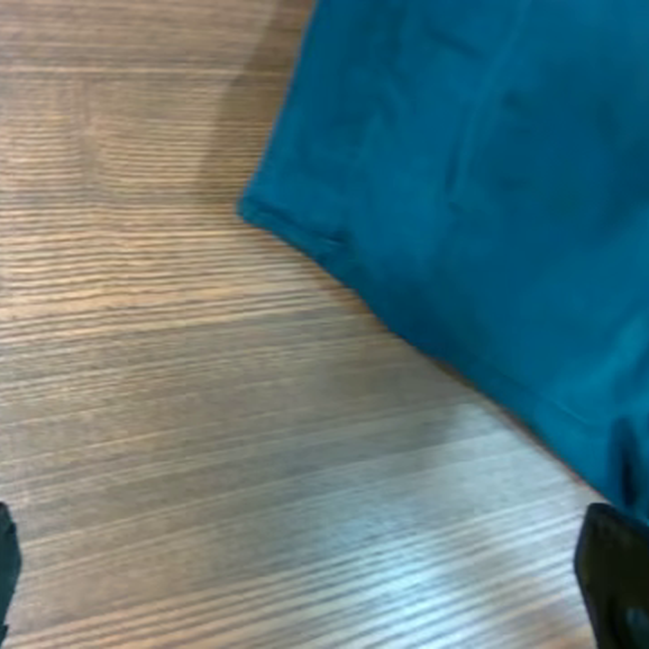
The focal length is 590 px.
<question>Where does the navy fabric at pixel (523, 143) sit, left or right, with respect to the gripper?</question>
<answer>right</answer>
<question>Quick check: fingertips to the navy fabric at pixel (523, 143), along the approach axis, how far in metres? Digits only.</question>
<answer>0.266</answer>
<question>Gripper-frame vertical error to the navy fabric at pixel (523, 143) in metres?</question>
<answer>up 0.021</answer>
